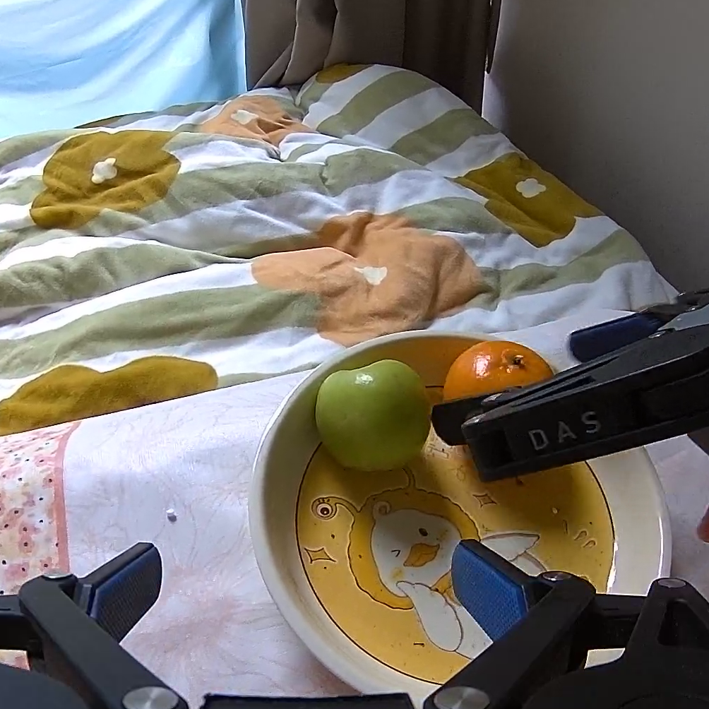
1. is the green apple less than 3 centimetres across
no
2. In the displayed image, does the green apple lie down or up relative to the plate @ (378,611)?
up
